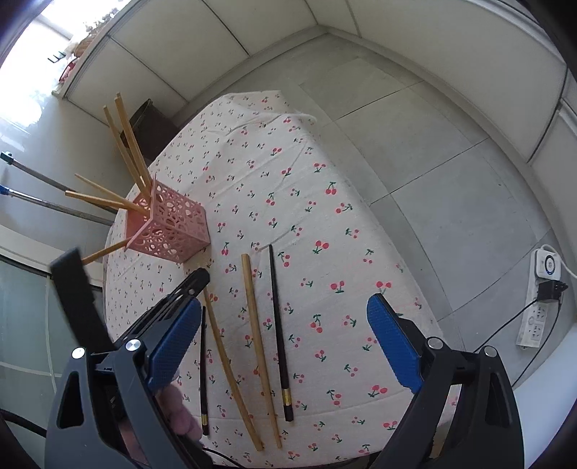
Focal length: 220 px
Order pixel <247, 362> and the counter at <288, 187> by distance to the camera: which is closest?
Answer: pixel <247, 362>
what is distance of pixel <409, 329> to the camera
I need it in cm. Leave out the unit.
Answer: 7.8
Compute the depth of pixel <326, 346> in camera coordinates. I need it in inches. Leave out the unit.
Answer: 7.6
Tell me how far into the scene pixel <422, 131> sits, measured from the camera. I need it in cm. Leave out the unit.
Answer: 46.4
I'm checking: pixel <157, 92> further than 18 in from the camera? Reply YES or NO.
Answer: YES
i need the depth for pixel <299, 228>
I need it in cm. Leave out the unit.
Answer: 24.4
